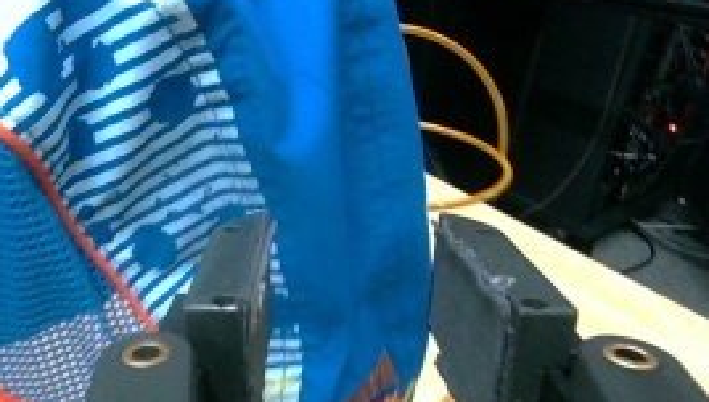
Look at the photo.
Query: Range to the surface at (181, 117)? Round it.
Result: 13 centimeters.
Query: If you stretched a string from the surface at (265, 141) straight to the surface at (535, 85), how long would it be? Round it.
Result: 161 centimeters.
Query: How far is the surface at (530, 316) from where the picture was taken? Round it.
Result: 7 centimeters.
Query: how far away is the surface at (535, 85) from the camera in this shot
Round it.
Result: 163 centimeters.
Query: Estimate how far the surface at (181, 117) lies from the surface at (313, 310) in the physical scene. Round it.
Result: 5 centimeters.
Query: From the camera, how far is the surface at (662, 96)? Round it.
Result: 196 centimeters.
